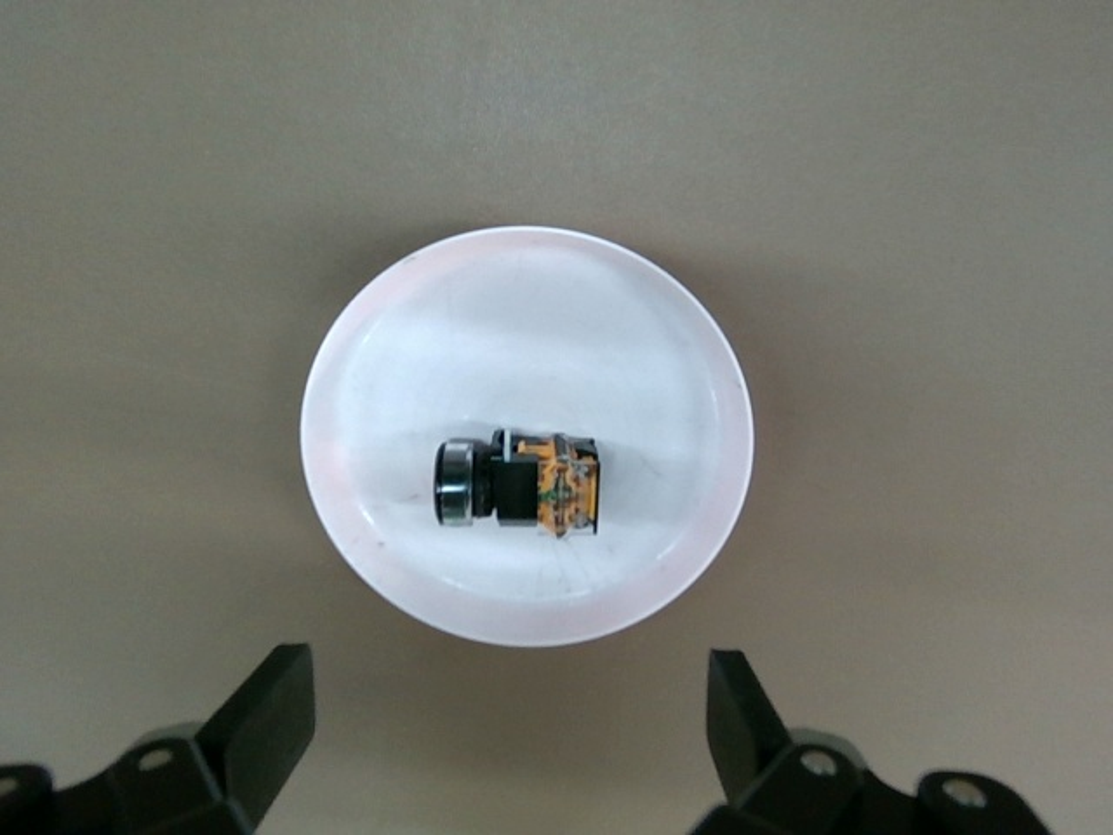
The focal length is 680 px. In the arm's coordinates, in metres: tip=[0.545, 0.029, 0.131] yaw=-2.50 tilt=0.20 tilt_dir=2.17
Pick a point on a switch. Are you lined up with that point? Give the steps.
Switch: at (524, 486)
Spot straight below the gripper: (532, 484)
Gap right in the picture: about -0.003 m
Gap up in the picture: about 0.000 m
Picture right, in the arm's axes = (cos(yaw), sin(yaw)) = (cos(-2.50), sin(-2.50)) = (-0.801, -0.598)
Picture up, in the arm's axes = (-sin(yaw), cos(yaw)) = (0.598, -0.801)
Move = gap right * picture right + gap up * picture up = -0.003 * (-0.801, -0.598) + 0.000 * (0.598, -0.801) = (0.002, 0.002) m
Goal = tip + move = (0.545, 0.029) + (0.002, 0.002) = (0.547, 0.031) m
Distance to move = sqrt(0.002^2 + 0.002^2) = 0.003 m
Lined up (within 0.02 m)? 0.003 < 0.02, so yes
